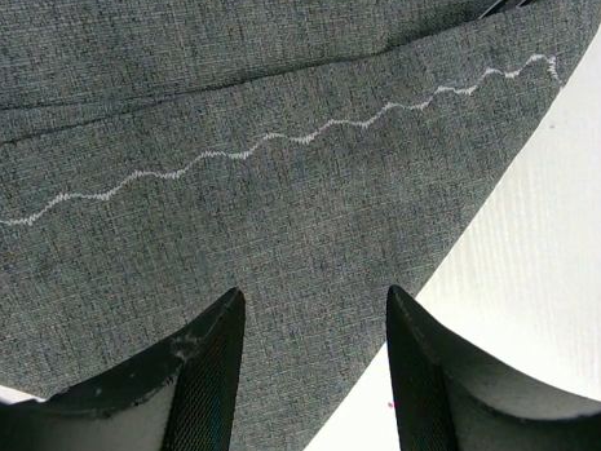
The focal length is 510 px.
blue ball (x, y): Not in frame
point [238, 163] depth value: 6.8 in
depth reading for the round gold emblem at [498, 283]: Not visible
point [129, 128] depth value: 6.4 in
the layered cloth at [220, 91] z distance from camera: 6.6 in
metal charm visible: N
